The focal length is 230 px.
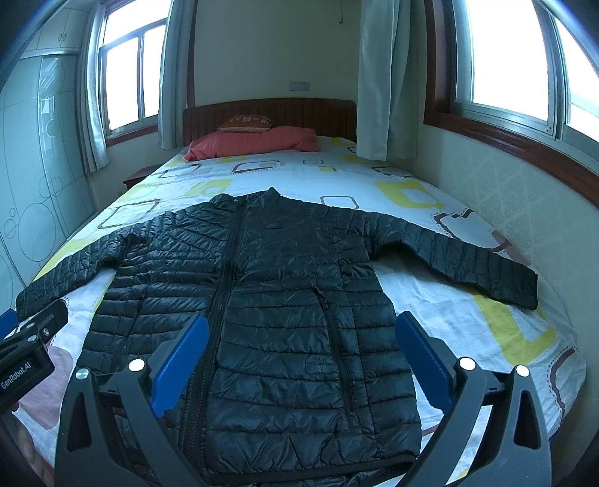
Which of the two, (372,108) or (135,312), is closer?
(135,312)

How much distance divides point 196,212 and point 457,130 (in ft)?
3.078

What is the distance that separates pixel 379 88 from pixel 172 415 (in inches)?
43.96

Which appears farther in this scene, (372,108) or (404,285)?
(372,108)

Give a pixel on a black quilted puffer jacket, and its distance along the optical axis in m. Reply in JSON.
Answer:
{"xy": [277, 284], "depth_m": 0.340}

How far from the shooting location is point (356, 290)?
0.336m

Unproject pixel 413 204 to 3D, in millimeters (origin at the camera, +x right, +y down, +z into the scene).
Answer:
(352, -150, 650)

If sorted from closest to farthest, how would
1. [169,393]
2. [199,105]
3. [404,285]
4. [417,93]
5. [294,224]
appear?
[169,393] < [404,285] < [294,224] < [417,93] < [199,105]

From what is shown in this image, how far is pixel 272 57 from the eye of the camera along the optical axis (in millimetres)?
1375

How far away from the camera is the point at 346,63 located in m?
1.452

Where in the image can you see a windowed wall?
(505, 168)

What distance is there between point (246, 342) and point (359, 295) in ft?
0.566

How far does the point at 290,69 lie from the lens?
146.0cm

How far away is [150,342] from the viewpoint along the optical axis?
23.6cm

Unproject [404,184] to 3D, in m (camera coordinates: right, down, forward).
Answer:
(0.398, -0.264, 0.803)

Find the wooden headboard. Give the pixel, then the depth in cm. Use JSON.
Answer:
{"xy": [270, 112], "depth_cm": 158.7}

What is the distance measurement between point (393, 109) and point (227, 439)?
1.127 meters

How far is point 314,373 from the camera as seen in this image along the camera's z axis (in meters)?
0.224

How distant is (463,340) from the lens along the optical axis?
0.845 feet

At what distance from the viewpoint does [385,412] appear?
18.5cm
